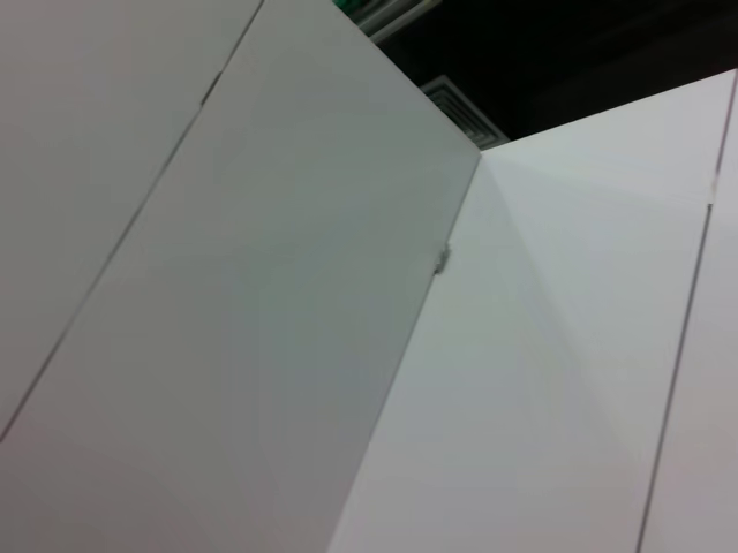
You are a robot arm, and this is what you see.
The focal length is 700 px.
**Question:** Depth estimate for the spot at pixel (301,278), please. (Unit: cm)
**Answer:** Looks like 85.0 cm.

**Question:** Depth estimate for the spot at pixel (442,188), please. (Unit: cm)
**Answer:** Looks like 101.4 cm.

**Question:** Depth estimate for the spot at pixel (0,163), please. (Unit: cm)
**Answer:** Looks like 66.9 cm.

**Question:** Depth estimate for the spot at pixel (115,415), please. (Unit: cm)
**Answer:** Looks like 70.4 cm.

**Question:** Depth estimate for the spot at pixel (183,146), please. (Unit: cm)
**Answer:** Looks like 78.1 cm.

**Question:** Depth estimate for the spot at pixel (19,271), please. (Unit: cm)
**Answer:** Looks like 66.7 cm.

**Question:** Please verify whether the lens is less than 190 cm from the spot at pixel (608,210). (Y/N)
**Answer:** Y

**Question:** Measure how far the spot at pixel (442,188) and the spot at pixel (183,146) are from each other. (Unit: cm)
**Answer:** My estimate is 38.8 cm.

